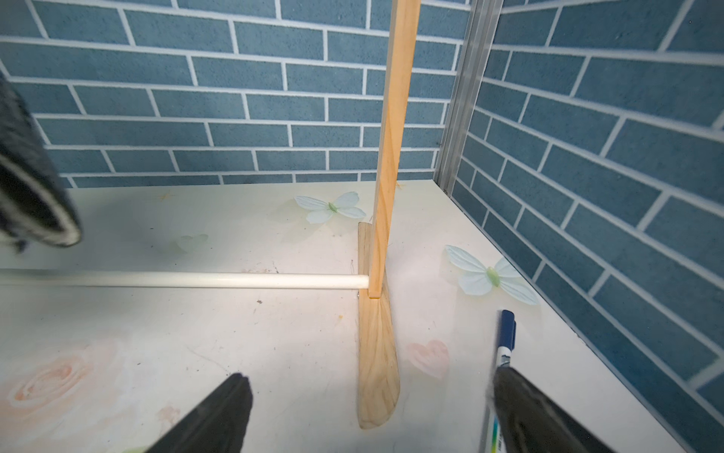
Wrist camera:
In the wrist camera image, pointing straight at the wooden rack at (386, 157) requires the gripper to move up.
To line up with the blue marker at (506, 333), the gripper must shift right.
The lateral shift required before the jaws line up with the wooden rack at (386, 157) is 0.013 metres right.
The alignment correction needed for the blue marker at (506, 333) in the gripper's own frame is 0.131 metres right and 0.097 metres down.
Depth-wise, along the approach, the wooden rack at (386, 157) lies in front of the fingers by 0.118 metres.
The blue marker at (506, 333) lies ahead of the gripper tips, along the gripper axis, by 0.115 metres.
